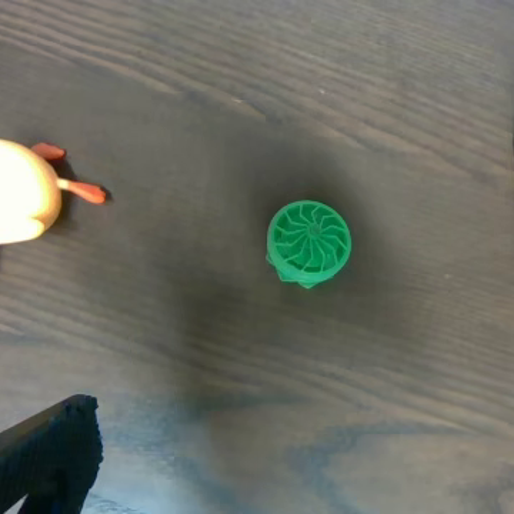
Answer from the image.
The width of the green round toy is 2.0 inches.
